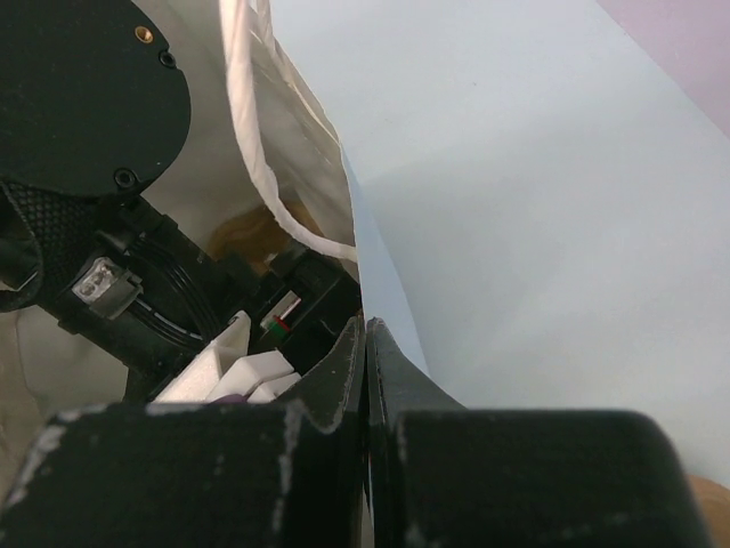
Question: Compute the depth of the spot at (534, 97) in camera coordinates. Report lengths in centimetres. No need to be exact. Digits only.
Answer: 48

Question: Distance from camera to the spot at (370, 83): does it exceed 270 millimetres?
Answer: Yes

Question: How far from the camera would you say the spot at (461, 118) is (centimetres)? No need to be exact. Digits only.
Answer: 48

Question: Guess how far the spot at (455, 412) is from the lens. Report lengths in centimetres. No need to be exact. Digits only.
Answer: 4

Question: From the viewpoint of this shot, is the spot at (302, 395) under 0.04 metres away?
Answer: No

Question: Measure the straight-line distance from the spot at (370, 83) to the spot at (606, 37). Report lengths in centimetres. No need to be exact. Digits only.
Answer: 27

